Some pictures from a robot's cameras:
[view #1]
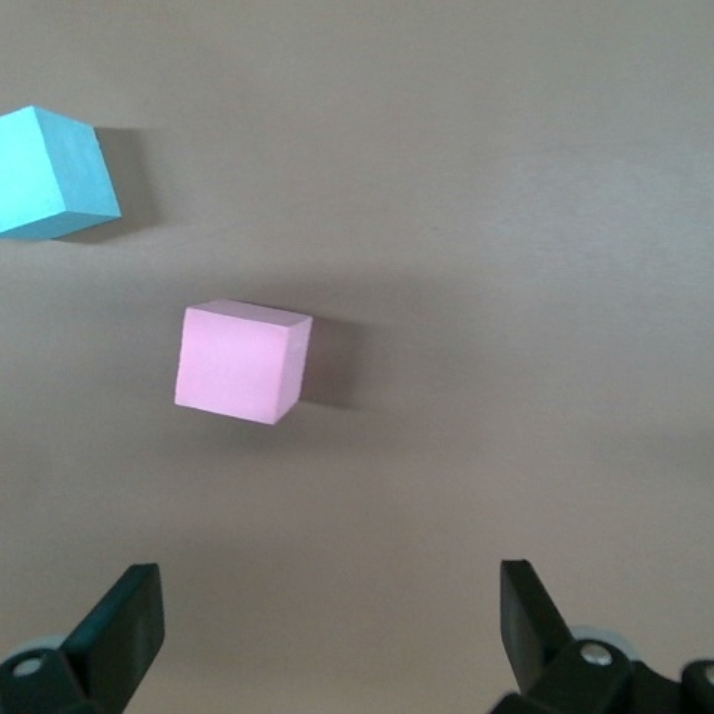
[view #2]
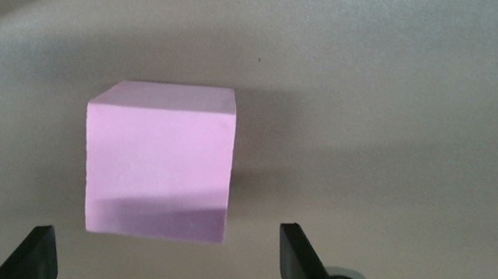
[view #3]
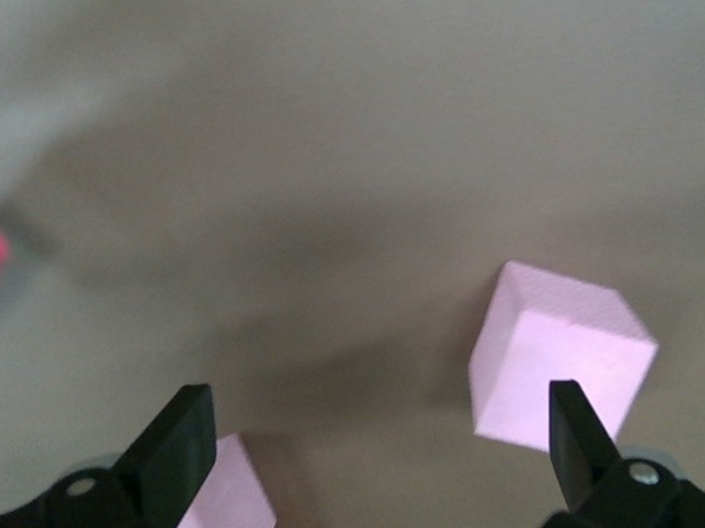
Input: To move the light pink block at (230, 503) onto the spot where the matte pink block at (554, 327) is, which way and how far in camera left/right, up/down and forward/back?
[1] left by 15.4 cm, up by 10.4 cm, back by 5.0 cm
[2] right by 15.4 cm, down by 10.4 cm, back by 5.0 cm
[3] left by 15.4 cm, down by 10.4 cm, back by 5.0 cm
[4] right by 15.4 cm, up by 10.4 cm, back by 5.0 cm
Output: 4
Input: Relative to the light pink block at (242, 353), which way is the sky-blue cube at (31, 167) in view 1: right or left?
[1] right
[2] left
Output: 2
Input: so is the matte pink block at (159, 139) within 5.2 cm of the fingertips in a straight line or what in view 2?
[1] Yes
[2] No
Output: 1
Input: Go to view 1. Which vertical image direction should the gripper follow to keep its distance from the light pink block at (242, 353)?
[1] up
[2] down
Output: 2
